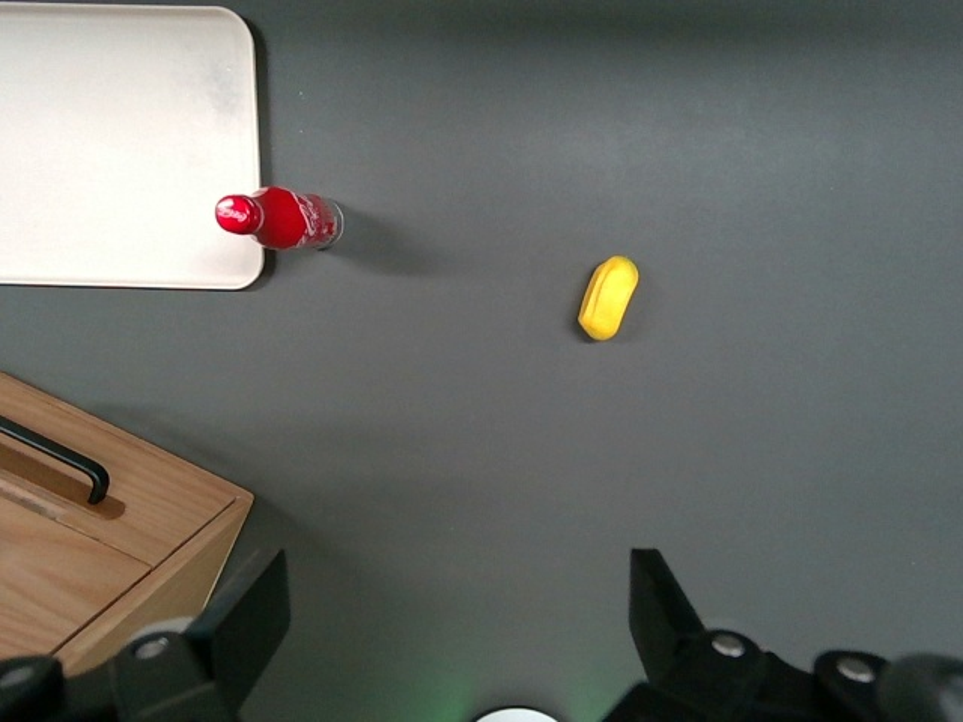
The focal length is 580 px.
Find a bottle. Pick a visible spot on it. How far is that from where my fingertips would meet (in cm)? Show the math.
Where the fingertips would meet: pixel (452, 560), depth ≈ 15.5 cm
Bottle: pixel (286, 218), depth ≈ 45.8 cm
Ahead = object depth − fingertip depth = 45.8 − 15.5 = 30.3 cm
Right of the fingertips ≈ -15.0 cm
Down from the fingertips ≈ -16.7 cm
Distance = √(ahead² + right² + down²) = √(30.3² + (-15.0)² + (-16.7)²) = 37.7 cm
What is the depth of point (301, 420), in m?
0.63
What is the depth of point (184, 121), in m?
0.57
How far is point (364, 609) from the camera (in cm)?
66.7
